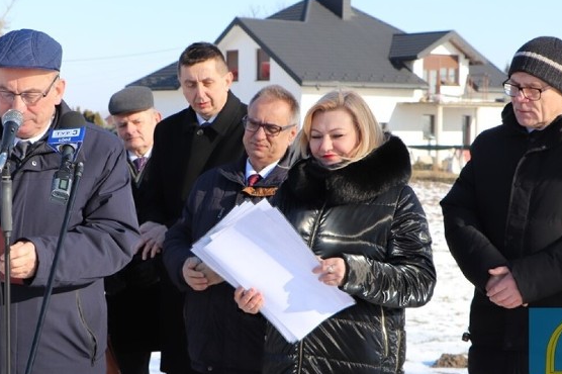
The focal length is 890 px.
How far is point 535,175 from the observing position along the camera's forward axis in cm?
375

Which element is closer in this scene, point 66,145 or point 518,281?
point 66,145

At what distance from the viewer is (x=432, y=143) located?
155ft

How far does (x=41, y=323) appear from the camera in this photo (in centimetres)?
270

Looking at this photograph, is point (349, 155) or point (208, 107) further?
point (208, 107)

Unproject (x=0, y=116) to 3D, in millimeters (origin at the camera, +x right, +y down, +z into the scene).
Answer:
(-1061, -266, 3331)

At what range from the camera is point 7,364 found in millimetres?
2756

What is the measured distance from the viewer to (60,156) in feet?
10.6

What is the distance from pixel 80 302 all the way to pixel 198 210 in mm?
942

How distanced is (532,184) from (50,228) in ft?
6.44

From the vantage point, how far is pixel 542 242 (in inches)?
146

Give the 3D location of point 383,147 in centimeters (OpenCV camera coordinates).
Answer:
(42, -16, 363)

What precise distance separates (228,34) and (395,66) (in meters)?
8.87

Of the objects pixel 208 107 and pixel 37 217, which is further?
pixel 208 107

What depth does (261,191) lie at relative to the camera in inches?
159

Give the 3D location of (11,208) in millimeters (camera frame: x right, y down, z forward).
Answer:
(-872, 70, 2852)

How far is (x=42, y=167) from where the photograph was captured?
3243 mm

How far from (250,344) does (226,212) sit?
0.60m

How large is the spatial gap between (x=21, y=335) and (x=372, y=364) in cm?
133

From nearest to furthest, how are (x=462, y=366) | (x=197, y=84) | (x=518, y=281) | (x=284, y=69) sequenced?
(x=518, y=281), (x=197, y=84), (x=462, y=366), (x=284, y=69)

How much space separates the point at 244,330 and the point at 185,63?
1.71 metres

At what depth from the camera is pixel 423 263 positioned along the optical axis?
3555 mm

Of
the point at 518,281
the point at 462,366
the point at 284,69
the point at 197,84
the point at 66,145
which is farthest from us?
the point at 284,69
